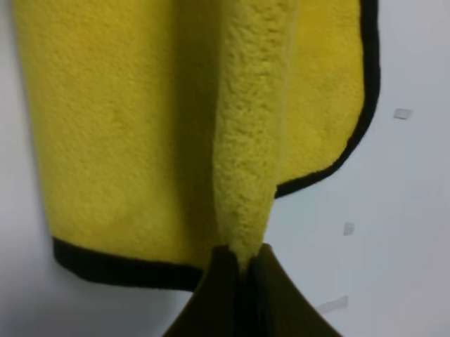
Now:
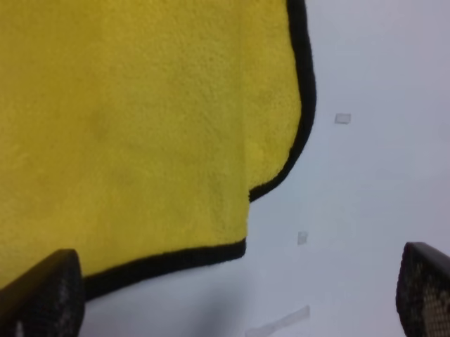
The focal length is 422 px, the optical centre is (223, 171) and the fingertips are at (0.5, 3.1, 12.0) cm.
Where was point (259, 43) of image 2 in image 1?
[330, 31]
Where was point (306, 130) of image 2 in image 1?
[366, 122]
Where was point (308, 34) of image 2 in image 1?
[377, 27]
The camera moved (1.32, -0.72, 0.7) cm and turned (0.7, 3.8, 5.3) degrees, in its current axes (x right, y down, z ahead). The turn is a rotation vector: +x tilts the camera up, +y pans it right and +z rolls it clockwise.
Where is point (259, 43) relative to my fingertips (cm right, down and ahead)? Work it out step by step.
In image 1: (330, 31)
Lens distortion: small
With the camera's turn undone = (330, 31) rotated by (-0.7, -3.8, -5.3) degrees = (287, 31)
Shift in x = 287 - 259 = 28 px
Pixels from centre = 287 - 223 = 64 px
Depth = (focal length · move right - pixels from centre · move ahead) / shift = (422 · 1.32 - 64 · 0.7) / 28 = (557.04 - 44.8) / 28 = 512.24 / 28 = 18.3 cm
Right of the camera = (x - centre x) · depth / focal length = (259 - 223) · 18.3 / 422 = 1.6 cm
Down from the camera = (y - centre y) · depth / focal length = (43 - 171) · 18.3 / 422 = -5.6 cm
Offset = (right, down, depth) - fingertips = (1.6, -5.6, 18.3) - (0.5, 3.1, 12.0) = (1.1, -8.7, 6.3) cm
Is that point where the fingertips would close? no
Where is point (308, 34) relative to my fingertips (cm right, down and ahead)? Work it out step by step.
In image 1: (377, 27)
Lens distortion: small
With the camera's turn undone = (377, 27) rotated by (-0.7, -3.8, -5.3) degrees = (332, 24)
Shift in x = 332 - 308 = 24 px
Pixels from centre = 332 - 223 = 109 px
Depth = (focal length · move right - pixels from centre · move ahead) / shift = (422 · 1.32 - 109 · 0.7) / 24 = (557.04 - 76.3) / 24 = 480.74 / 24 = 20.0 cm
Right of the camera = (x - centre x) · depth / focal length = (308 - 223) · 20.0 / 422 = 4.0 cm
Down from the camera = (y - centre y) · depth / focal length = (34 - 171) · 20.0 / 422 = -6.5 cm
Offset = (right, down, depth) - fingertips = (4.0, -6.5, 20.0) - (0.5, 3.1, 12.0) = (3.5, -9.6, 8.0) cm
Is that point where the fingertips would close? no
